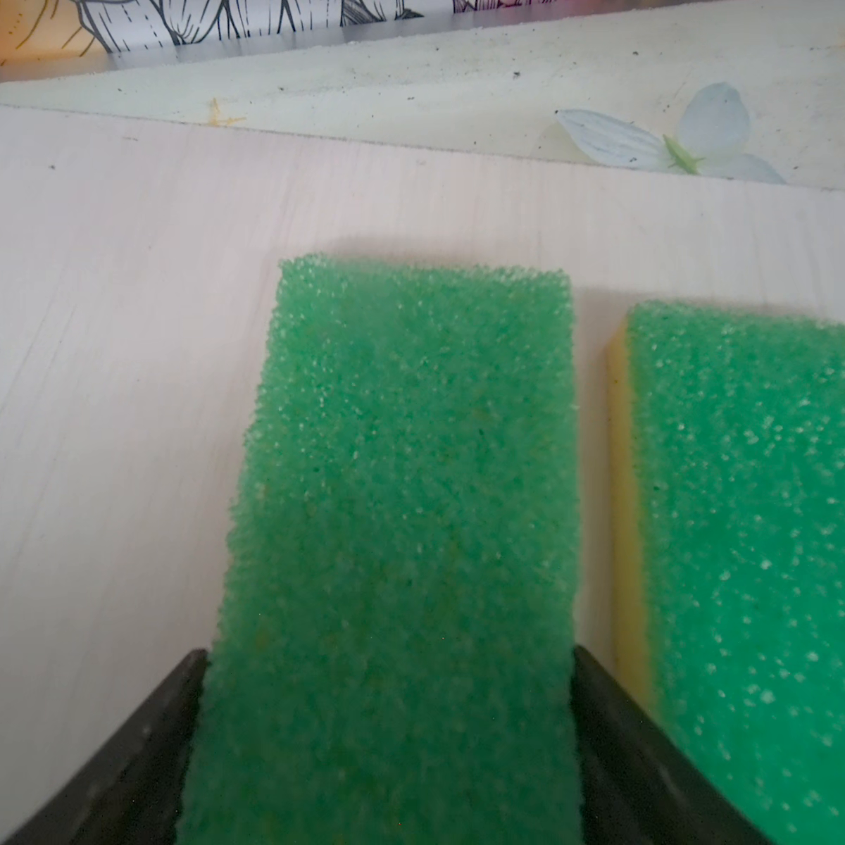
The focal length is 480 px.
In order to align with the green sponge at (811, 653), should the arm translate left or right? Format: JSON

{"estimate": "right"}

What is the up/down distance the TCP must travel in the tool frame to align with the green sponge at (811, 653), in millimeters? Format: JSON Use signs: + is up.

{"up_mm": 7}

